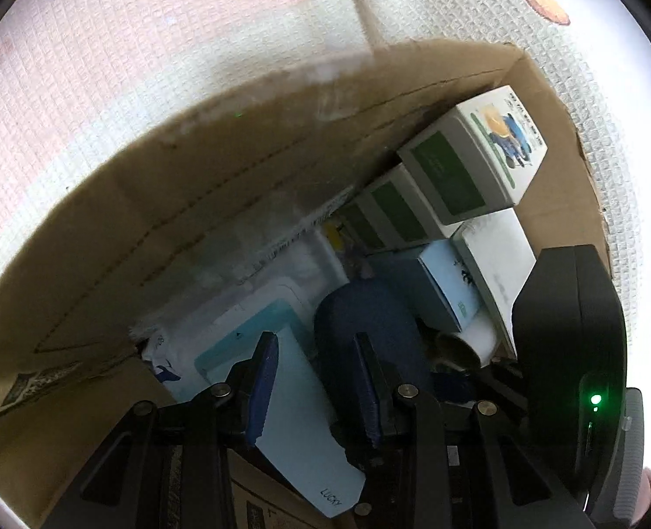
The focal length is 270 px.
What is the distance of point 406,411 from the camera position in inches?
2.80

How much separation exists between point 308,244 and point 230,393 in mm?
171

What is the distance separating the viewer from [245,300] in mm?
218

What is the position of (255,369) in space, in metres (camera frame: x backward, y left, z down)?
(-0.097, 0.027, 0.041)

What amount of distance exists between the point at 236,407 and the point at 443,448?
0.210 ft

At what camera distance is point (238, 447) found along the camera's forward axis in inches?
2.64

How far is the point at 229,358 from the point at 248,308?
4.7cm

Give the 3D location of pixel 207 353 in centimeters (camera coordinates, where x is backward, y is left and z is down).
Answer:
(-20.5, 10.1, 7.6)

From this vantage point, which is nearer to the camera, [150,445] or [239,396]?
[150,445]

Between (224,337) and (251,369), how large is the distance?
129 millimetres

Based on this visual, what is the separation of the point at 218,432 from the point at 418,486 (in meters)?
0.058

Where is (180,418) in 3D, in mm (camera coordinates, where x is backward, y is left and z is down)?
(-67, 47, 50)

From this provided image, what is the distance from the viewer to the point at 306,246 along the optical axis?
0.239m

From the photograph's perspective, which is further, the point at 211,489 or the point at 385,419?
the point at 385,419

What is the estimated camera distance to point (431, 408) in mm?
68

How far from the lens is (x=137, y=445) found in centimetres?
5.2

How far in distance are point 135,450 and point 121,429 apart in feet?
0.037

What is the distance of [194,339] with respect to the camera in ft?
0.663

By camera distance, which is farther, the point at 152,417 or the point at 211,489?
the point at 152,417

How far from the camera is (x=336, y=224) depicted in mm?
247

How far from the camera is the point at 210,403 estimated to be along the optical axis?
7.6 centimetres
